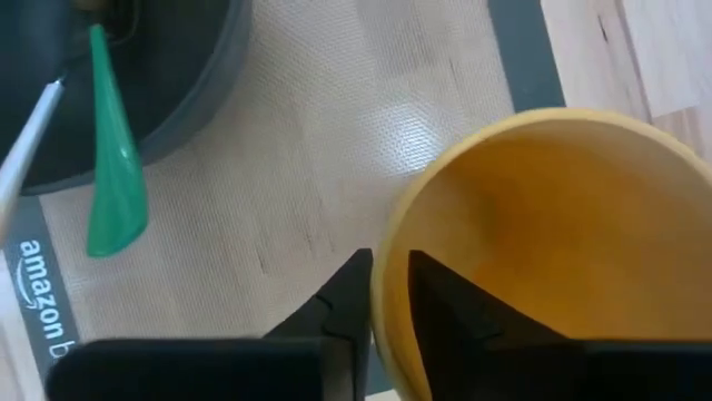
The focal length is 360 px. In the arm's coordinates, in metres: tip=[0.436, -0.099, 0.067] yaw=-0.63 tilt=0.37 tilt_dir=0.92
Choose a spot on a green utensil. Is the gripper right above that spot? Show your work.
Green utensil: pixel (119, 207)
Going straight down, the gripper lands at: (378, 242)
Offset right in the image ≈ -0.072 m
Offset up in the image ≈ 0.017 m
Image right, in the arm's axes = (cos(yaw), sin(yaw)) = (cos(-0.63), sin(-0.63)) = (0.808, -0.589)
Image up, in the arm's axes = (-sin(yaw), cos(yaw)) = (0.589, 0.808)
Move = offset right × image right + offset up × image up = -0.072 × (0.808, -0.589) + 0.017 × (0.589, 0.808) = (-0.048, 0.056) m
New position = tip + move = (0.436, -0.099) + (-0.048, 0.056) = (0.388, -0.043) m
Distance to move = √((-0.048)² + 0.056²) = 0.074 m
Lined up (within 0.02 m)? 0.074 ≥ 0.02, so no
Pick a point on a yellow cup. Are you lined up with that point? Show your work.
Yellow cup: pixel (599, 262)
Going straight down, the gripper lands at: (378, 242)
Offset right in the image ≈ 0.063 m
Offset up in the image ≈ 0.000 m
Image right, in the arm's axes = (cos(yaw), sin(yaw)) = (cos(-0.63), sin(-0.63)) = (0.808, -0.589)
Image up, in the arm's axes = (-sin(yaw), cos(yaw)) = (0.589, 0.808)
Move = offset right × image right + offset up × image up = 0.063 × (0.808, -0.589) + 0.000 × (0.589, 0.808) = (0.051, -0.037) m
New position = tip + move = (0.436, -0.099) + (0.051, -0.037) = (0.487, -0.136) m
Distance to move = √(0.051² + (-0.037)²) = 0.063 m
Lined up (within 0.02 m)? 0.063 ≥ 0.02, so no
